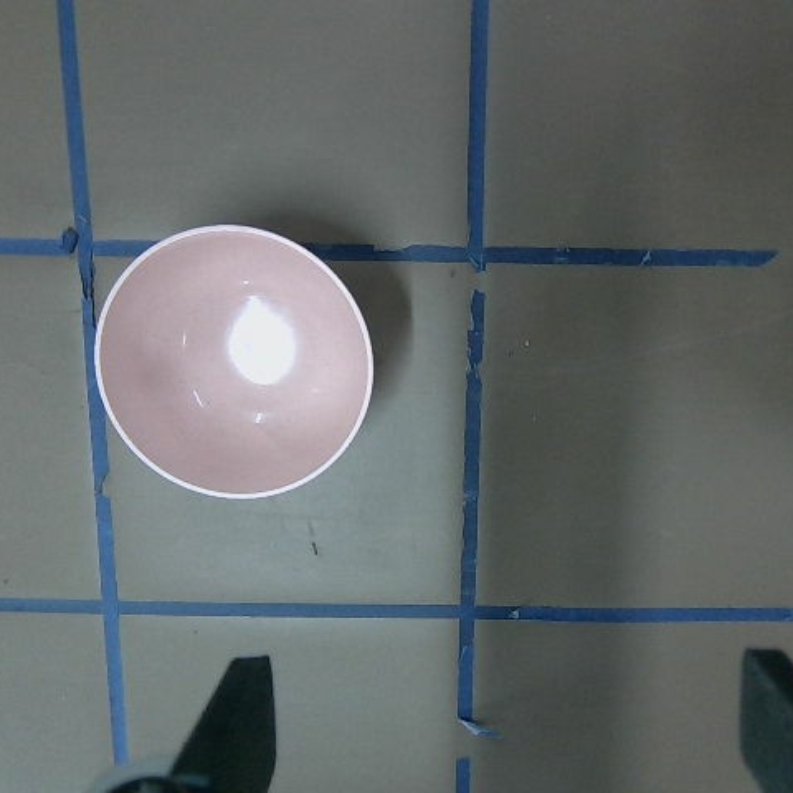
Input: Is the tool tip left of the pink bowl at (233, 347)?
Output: No.
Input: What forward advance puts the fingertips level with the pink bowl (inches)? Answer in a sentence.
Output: Along the gripper's pointing direction, the pink bowl lies ahead of the fingertips by 12.7 inches.
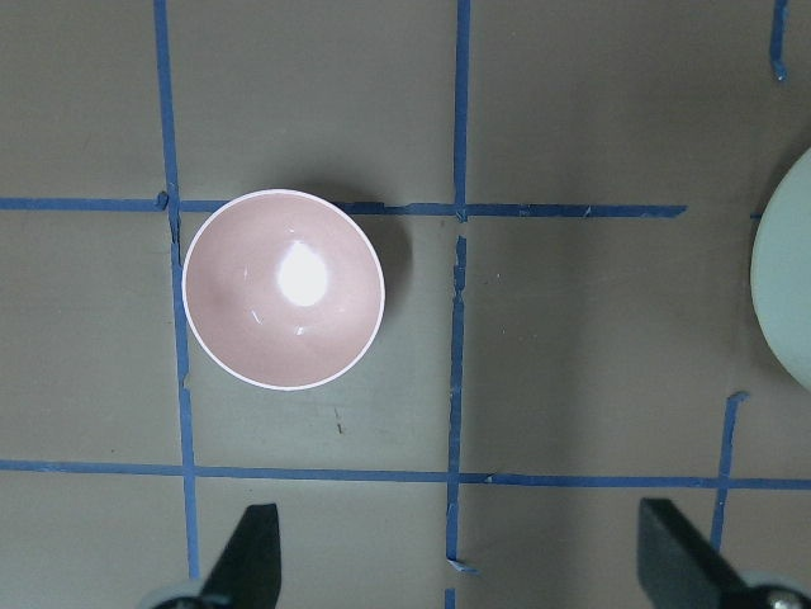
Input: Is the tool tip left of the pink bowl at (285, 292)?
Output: No.
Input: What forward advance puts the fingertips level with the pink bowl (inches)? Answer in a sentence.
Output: Along the gripper's pointing direction, the pink bowl lies ahead of the fingertips by 13.4 inches.
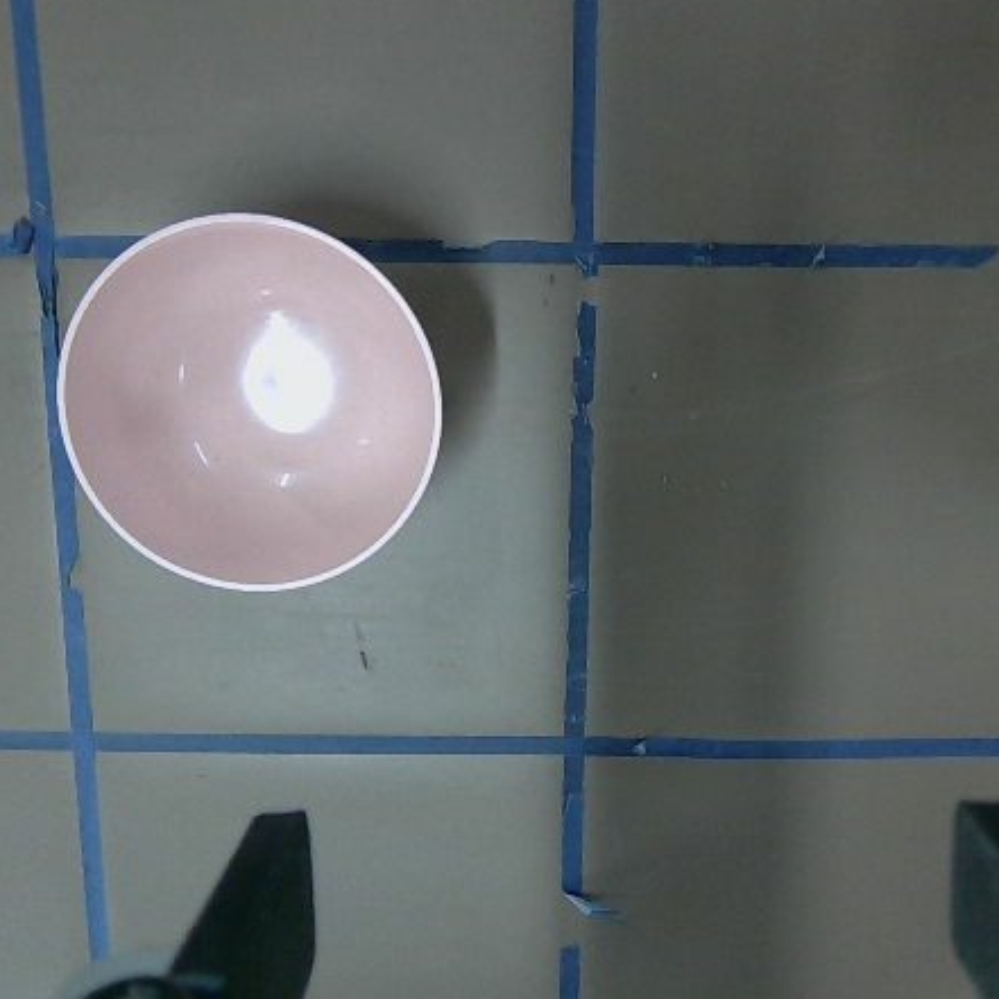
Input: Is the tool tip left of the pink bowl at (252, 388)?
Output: No.
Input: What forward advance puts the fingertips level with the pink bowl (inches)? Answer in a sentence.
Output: Along the gripper's pointing direction, the pink bowl lies ahead of the fingertips by 12.6 inches.
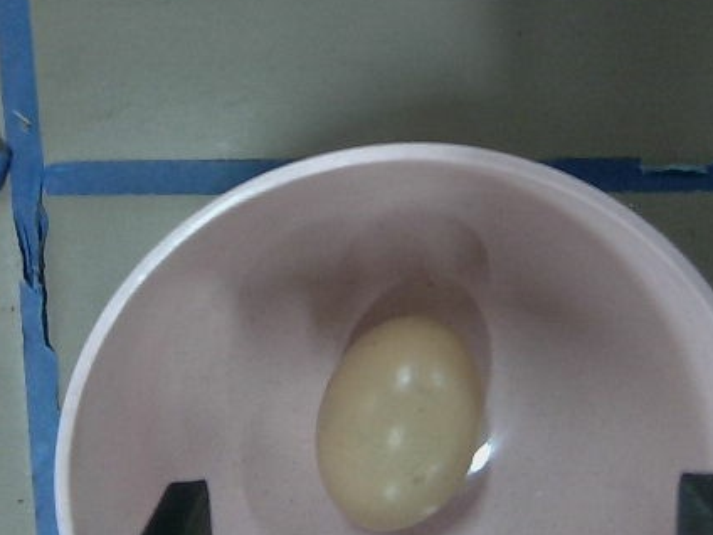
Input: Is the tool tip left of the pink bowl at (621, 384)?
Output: Yes.
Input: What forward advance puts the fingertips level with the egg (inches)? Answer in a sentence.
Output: Along the gripper's pointing direction, the egg lies ahead of the fingertips by 1.4 inches.
